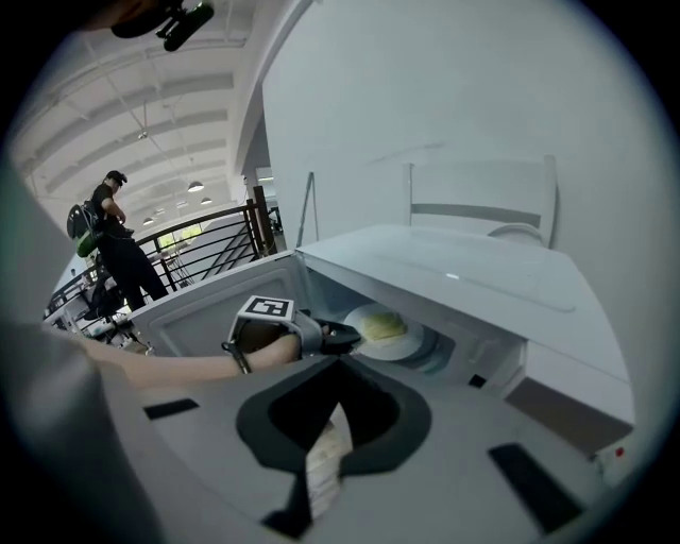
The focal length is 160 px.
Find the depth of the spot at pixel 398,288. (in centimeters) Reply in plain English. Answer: Roughly 13.4 cm.
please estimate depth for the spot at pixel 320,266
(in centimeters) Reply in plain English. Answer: I'd estimate 25.1 cm.
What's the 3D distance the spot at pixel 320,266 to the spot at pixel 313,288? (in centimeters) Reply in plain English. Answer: They're about 8.5 cm apart.
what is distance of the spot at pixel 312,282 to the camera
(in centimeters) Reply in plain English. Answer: Roughly 31.6 cm.
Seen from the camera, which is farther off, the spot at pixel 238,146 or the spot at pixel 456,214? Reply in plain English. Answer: Probably the spot at pixel 238,146.
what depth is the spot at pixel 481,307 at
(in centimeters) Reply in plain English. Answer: 9.1 cm.
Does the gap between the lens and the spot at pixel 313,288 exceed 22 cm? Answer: yes
